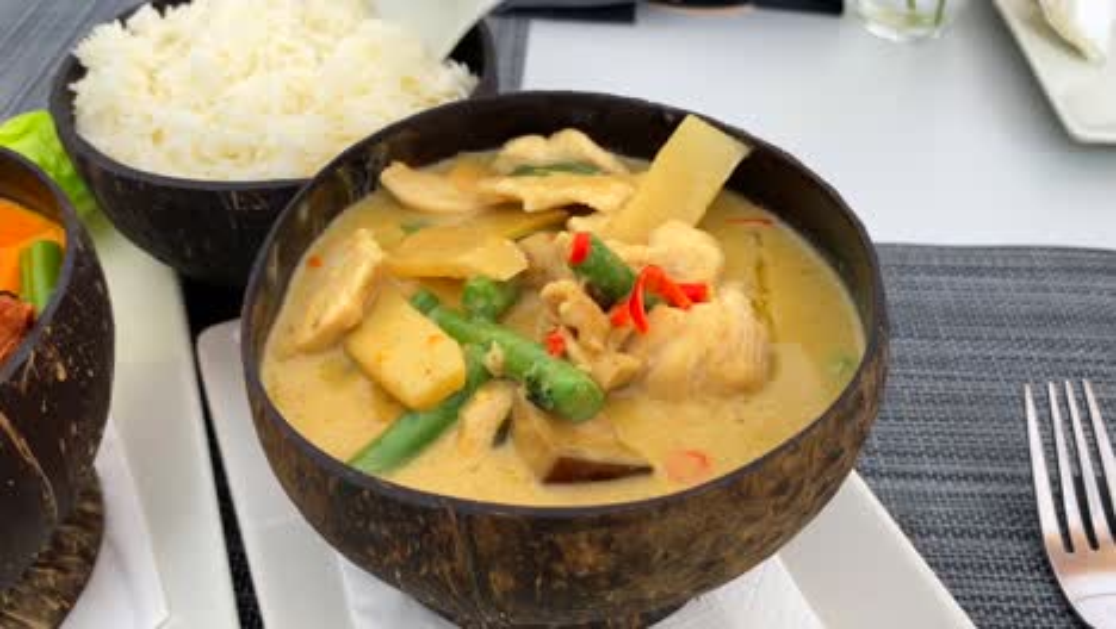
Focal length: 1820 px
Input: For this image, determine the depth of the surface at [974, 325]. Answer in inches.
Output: 20.0
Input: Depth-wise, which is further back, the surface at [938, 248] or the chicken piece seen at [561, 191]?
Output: surface at [938, 248]
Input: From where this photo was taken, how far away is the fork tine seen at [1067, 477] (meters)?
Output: 0.444
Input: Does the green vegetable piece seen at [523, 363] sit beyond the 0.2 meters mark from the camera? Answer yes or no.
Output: yes
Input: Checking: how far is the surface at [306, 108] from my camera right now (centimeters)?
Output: 51.0
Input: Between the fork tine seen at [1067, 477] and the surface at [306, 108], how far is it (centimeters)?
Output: 22.7
